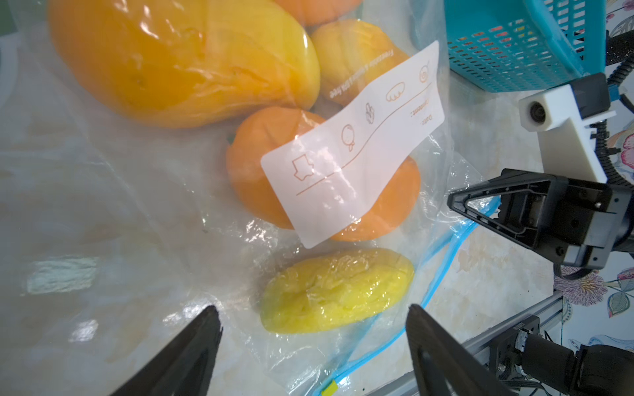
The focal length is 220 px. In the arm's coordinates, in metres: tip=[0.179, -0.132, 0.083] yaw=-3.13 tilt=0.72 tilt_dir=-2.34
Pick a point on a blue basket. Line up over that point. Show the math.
Blue basket: at (520, 44)
Where the gripper would land: (260, 270)
Error right in the image: about 0.208 m
Error up in the image: about 0.175 m
Image right, in the arm's axes = (cos(yaw), sin(yaw)) = (cos(-3.13), sin(-3.13)) = (-1.000, -0.012)
Image up, in the arm's axes = (-sin(yaw), cos(yaw)) = (0.012, -1.000)
Move = error right * image right + error up * image up = 0.208 * (-1.000, -0.012) + 0.175 * (0.012, -1.000) = (-0.206, -0.177) m
Goal = tip + move = (0.179, -0.132) + (-0.206, -0.177) = (-0.027, -0.309) m
Distance to move = sqrt((-0.206)^2 + (-0.177)^2) = 0.272 m
Lined up before the move (within 0.02 m)? 0.272 >= 0.02, so no
